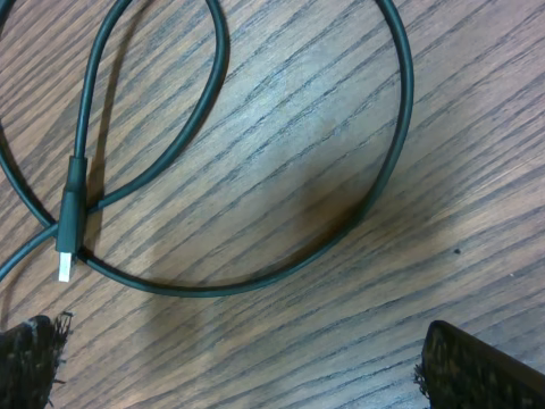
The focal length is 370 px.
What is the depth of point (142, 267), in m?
0.155
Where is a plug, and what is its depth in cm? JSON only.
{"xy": [72, 222], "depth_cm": 14.5}
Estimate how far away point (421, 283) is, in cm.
13.4
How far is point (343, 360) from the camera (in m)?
0.142
